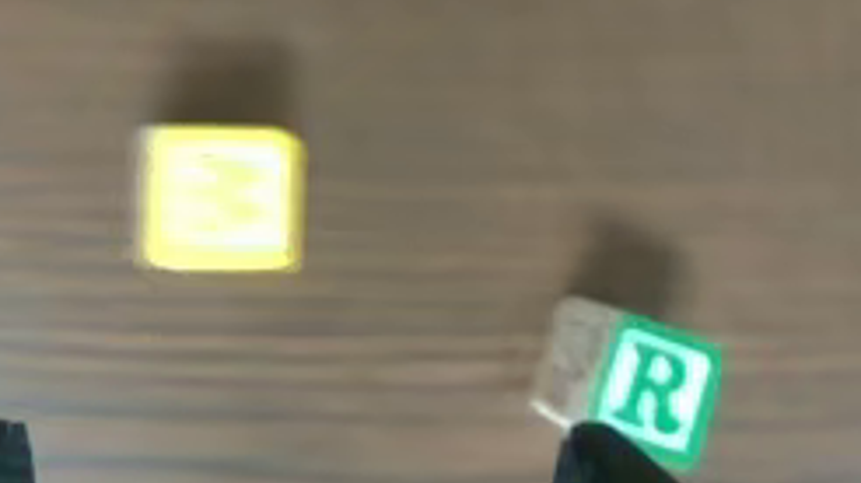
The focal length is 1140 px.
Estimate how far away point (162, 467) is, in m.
0.269
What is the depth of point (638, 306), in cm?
29.4
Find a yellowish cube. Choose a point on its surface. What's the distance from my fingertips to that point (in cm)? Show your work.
Where the fingertips would meet: at (270, 481), depth ≈ 9.5 cm
Yellowish cube: at (222, 169), depth ≈ 24.5 cm
Forward = object depth − fingertip depth = 24.5 − 9.5 = 15.0 cm
Right of the fingertips ≈ -1.2 cm
Down from the fingertips ≈ -1.4 cm
Distance = √(forward² + right² + down²) = √(15.0² + (-1.2)² + (-1.4)²) = 15.1 cm
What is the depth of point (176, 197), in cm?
24.3
